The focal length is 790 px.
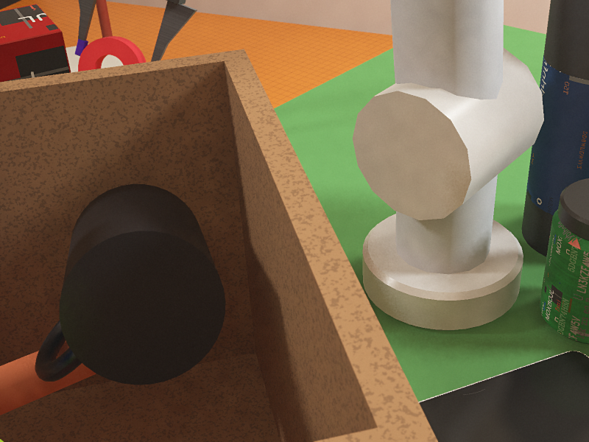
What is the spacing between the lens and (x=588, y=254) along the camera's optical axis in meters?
0.507

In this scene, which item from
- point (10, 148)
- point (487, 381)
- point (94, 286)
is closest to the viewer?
point (94, 286)

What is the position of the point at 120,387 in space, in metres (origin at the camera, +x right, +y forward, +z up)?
(-0.118, 0.536, -0.113)

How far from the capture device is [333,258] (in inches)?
11.02

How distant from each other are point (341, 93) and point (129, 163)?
497mm

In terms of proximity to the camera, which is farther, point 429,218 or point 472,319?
point 472,319

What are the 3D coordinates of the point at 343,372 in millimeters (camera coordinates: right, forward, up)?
(15, 250, -48)

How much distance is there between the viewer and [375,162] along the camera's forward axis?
0.534 metres

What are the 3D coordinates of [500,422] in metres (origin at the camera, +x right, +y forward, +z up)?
(0.126, 0.486, -0.123)

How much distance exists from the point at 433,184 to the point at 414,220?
0.170ft

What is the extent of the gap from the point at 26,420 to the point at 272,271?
0.235 m

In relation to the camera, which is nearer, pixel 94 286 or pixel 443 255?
pixel 94 286

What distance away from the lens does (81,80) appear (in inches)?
16.75

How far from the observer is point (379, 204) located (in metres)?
0.715

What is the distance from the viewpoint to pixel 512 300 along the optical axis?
578 mm

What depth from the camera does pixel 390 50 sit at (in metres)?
1.017

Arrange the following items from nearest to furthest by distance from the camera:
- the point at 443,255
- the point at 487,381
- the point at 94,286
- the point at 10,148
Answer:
1. the point at 94,286
2. the point at 10,148
3. the point at 487,381
4. the point at 443,255

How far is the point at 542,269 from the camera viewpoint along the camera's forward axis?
2.046 feet

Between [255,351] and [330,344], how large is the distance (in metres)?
0.296

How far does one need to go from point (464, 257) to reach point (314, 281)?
310mm

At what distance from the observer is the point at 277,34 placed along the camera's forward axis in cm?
347.8

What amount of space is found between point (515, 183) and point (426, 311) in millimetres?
227
